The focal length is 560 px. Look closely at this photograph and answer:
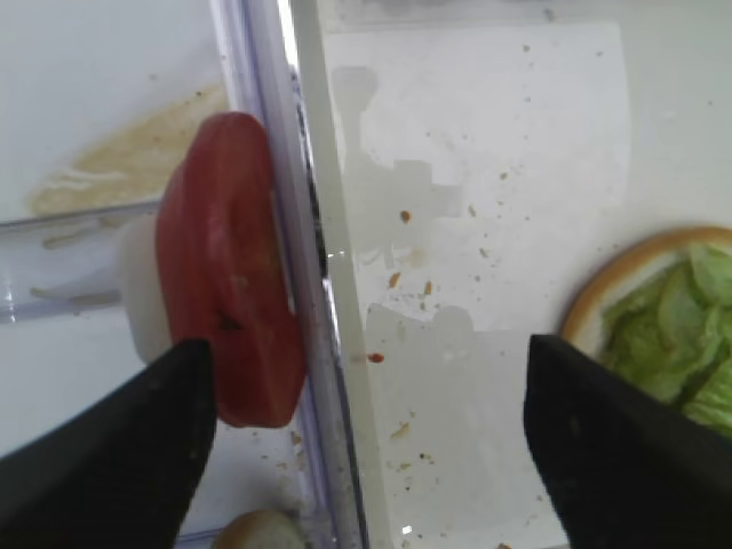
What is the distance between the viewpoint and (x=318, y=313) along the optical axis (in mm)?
198

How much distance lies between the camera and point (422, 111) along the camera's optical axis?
7.45 inches

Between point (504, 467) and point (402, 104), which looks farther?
point (504, 467)

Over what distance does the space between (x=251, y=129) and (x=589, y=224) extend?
0.125 metres

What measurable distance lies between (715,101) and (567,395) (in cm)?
15.0

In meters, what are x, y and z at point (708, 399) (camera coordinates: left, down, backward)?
(-0.116, 0.052, -0.192)

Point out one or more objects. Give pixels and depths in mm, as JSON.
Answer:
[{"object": "upright red tomato slices", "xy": [230, 310], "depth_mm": 139}, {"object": "cream tray", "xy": [480, 172], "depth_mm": 196}]

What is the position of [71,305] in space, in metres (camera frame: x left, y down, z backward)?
(0.104, 0.020, -0.199)

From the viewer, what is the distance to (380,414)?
0.217 metres

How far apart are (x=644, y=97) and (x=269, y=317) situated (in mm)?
146

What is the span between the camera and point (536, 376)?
11.2 centimetres

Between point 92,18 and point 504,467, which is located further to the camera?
point 504,467

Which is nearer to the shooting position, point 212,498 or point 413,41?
point 413,41

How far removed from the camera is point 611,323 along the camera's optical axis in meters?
0.194

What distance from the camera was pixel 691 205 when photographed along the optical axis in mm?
204

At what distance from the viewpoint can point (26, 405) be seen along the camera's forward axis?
20.7 cm

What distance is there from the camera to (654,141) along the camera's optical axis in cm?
19.7

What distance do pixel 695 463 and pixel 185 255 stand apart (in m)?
0.112
